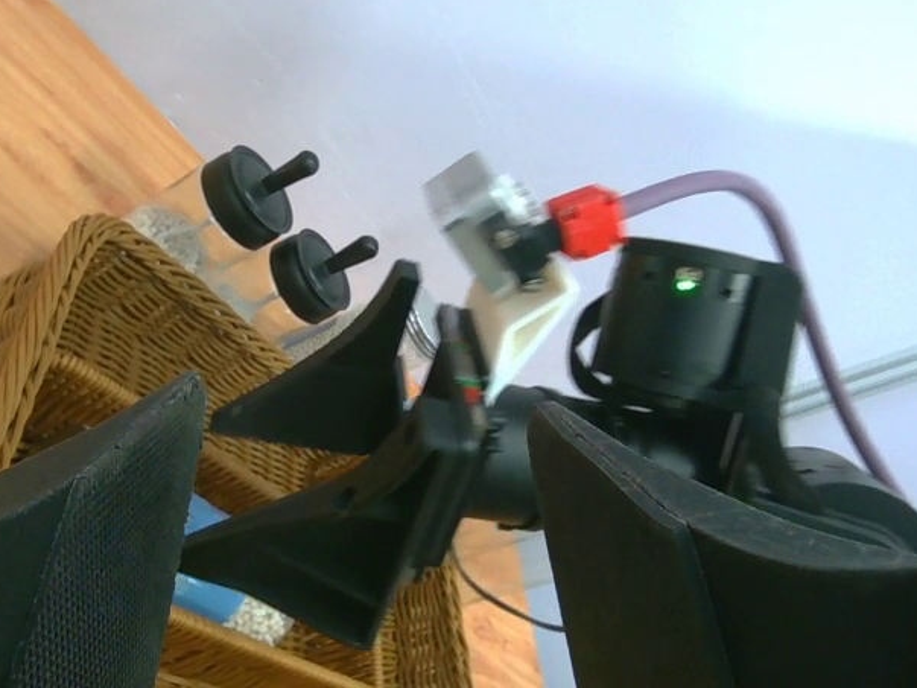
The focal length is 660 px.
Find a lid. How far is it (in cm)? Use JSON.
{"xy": [244, 186], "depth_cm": 39.5}
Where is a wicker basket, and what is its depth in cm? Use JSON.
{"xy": [99, 321], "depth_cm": 38.1}
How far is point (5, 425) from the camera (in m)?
0.24
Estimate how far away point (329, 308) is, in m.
0.44
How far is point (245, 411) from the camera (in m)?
0.30
